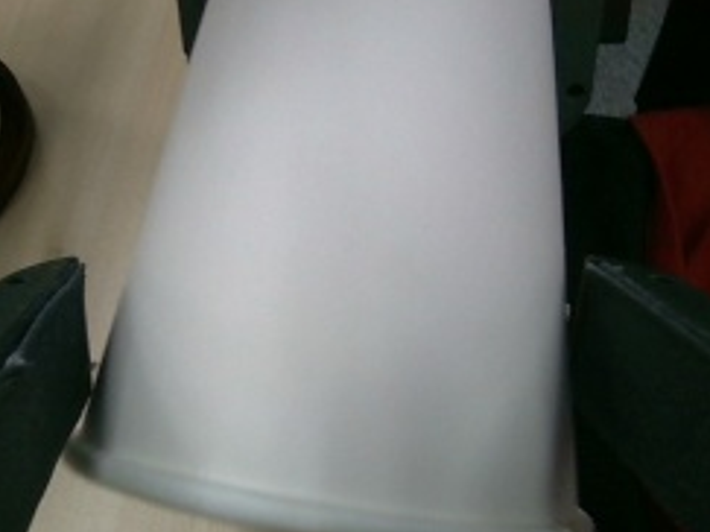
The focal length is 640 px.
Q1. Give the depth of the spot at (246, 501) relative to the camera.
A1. The spot at (246, 501) lies at roughly 6.6 cm from the camera.

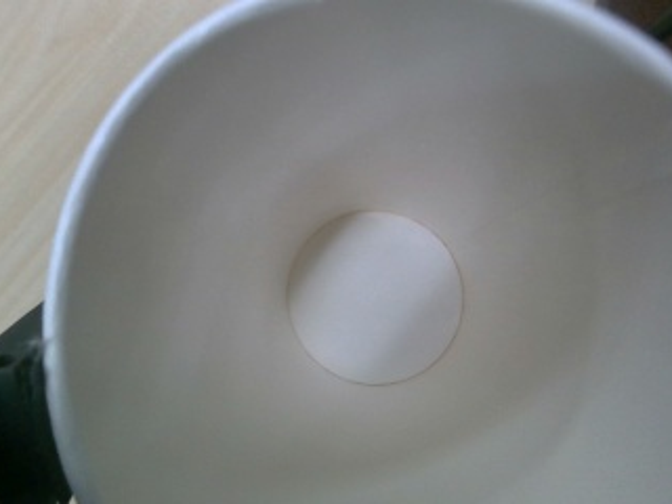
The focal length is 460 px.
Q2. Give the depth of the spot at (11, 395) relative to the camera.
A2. The spot at (11, 395) lies at roughly 5.6 cm from the camera.

